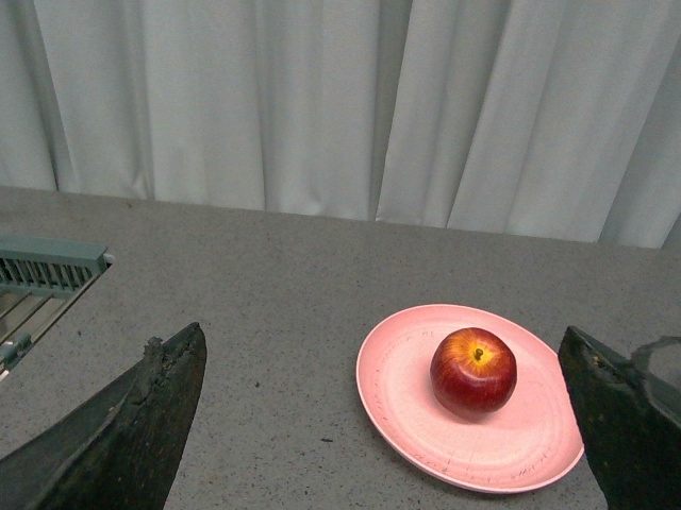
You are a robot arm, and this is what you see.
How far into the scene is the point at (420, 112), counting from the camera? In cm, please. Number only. 63.7
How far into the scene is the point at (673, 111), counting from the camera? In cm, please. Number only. 62.9
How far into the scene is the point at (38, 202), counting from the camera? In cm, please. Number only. 75.0
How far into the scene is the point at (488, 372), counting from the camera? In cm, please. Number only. 37.9
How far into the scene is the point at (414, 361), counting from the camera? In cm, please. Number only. 46.9
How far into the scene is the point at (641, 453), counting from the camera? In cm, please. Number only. 7.6
